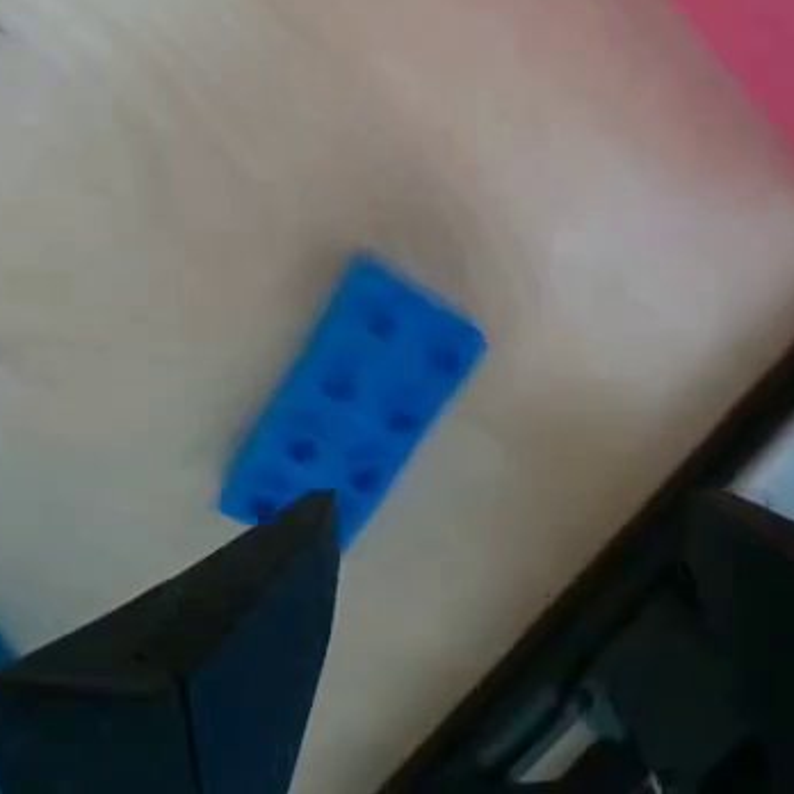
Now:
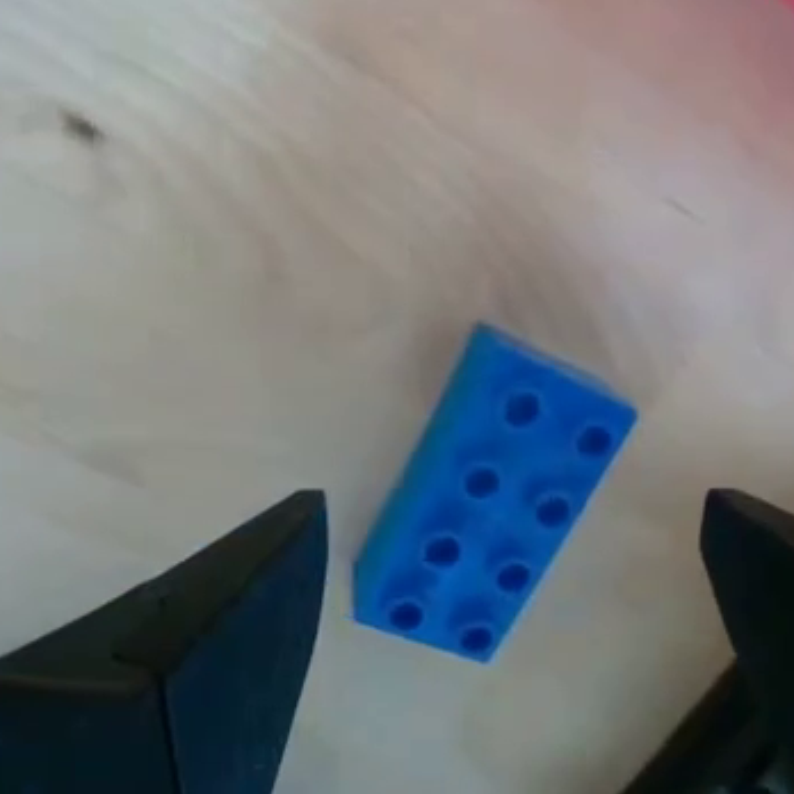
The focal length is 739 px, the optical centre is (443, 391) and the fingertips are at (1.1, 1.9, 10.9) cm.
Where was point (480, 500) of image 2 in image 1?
[340, 406]
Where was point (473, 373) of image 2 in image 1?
[347, 291]
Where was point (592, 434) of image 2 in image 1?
[447, 356]
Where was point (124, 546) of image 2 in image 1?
[11, 437]
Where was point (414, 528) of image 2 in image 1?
[280, 430]
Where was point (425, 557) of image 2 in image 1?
[284, 454]
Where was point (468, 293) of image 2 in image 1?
[349, 220]
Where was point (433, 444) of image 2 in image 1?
[312, 357]
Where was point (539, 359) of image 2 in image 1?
[413, 287]
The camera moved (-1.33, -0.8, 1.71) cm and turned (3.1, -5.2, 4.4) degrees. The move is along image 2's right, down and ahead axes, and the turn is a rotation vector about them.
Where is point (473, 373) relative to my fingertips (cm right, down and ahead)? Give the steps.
In image 1: (347, 291)
Lens distortion: small
Corrected for the turn = (347, 291) rotated by (-3.1, 5.2, -4.4) degrees = (409, 337)
Shift in x = 409 - 473 = -64 px
Pixels from centre = 409 - 443 = -34 px
Depth = (focal length * move right - pixels from centre * move ahead) / shift = (739 * (-1.33) - (-34) * 1.71) / (-64) = (-982.87 - (-58.14)) / (-64) = -924.73 / (-64) = 14.4 cm
Right of the camera = (x - centre x) * depth / focal length = (473 - 443) * 14.4 / 739 = 0.6 cm
Down from the camera = (y - centre y) * depth / focal length = (373 - 391) * 14.4 / 739 = -0.4 cm
Offset = (right, down, depth) - fingertips = (0.6, -0.4, 14.4) - (1.1, 1.9, 10.9) = (-0.5, -2.3, 3.5) cm
Between the fingers? no
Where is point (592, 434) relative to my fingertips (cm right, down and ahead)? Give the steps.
In image 1: (447, 356)
Lens distortion: small
Corrected for the turn = (447, 356) rotated by (-3.1, 5.2, -4.4) degrees = (513, 393)
Shift in x = 513 - 592 = -79 px
Pixels from centre = 513 - 443 = 70 px
Depth = (focal length * move right - pixels from centre * move ahead) / shift = (739 * (-1.33) - 70 * 1.71) / (-79) = (-982.87 - 119.7) / (-79) = -1102.57 / (-79) = 14.0 cm
Right of the camera = (x - centre x) * depth / focal length = (592 - 443) * 14.0 / 739 = 2.8 cm
Down from the camera = (y - centre y) * depth / focal length = (434 - 391) * 14.0 / 739 = 0.8 cm
Offset = (right, down, depth) - fingertips = (2.8, 0.8, 14.0) - (1.1, 1.9, 10.9) = (1.7, -1.1, 3.1) cm
Between the fingers? no
